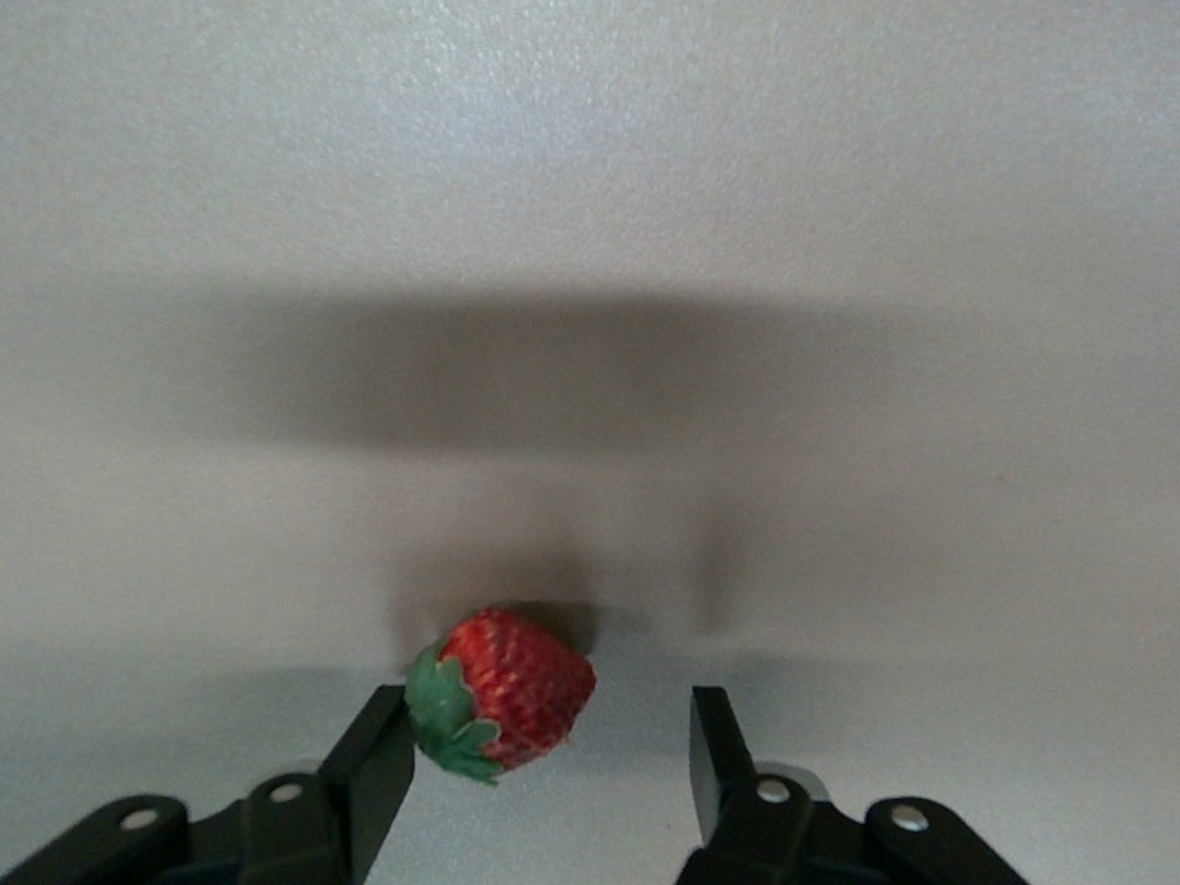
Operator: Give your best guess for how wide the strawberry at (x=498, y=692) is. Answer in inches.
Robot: 1.2
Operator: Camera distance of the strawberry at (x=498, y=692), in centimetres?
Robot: 13.4
